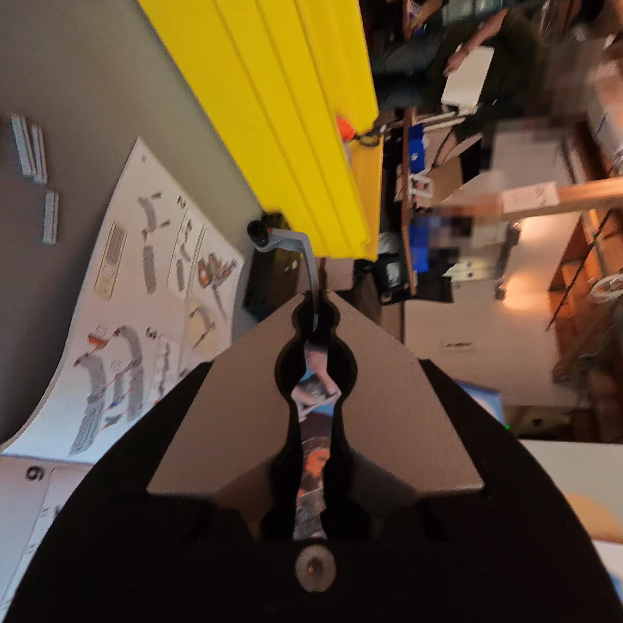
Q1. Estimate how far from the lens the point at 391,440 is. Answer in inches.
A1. about 2.8 inches

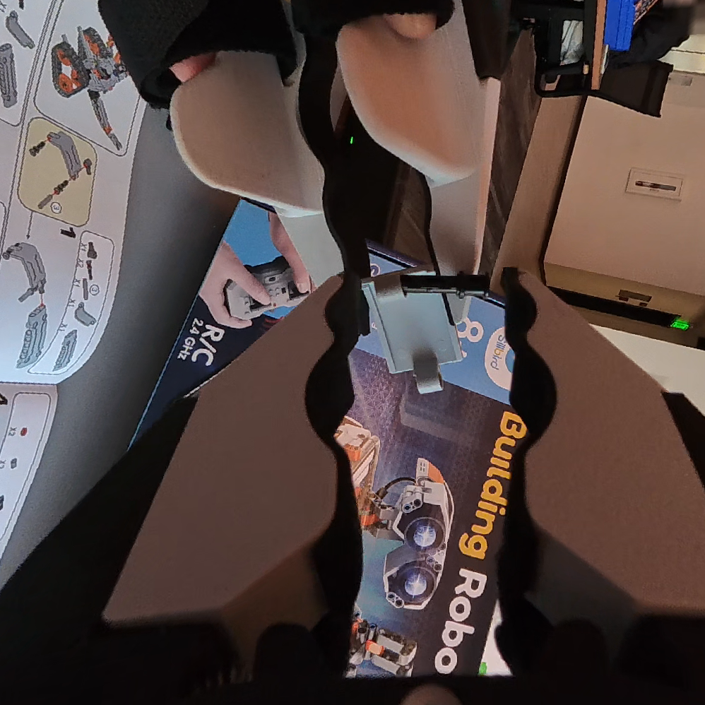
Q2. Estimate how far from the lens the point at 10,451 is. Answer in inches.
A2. about 11.1 inches

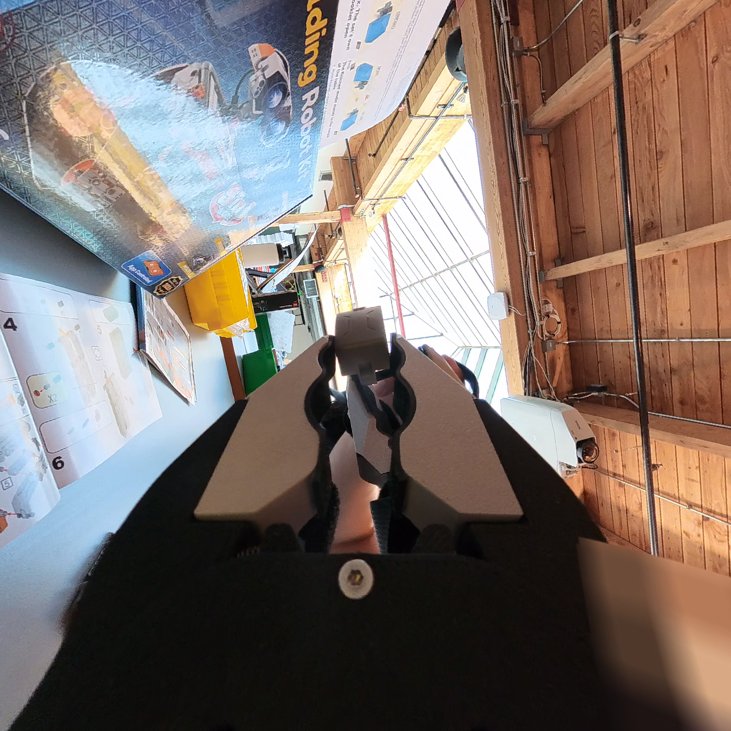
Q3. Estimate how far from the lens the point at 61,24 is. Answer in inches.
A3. about 4.7 inches

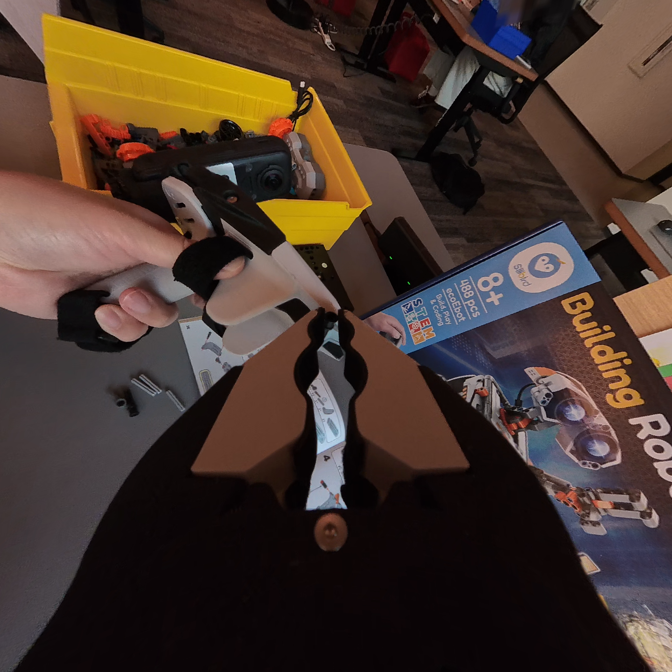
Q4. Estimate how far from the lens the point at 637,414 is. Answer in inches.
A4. about 7.8 inches

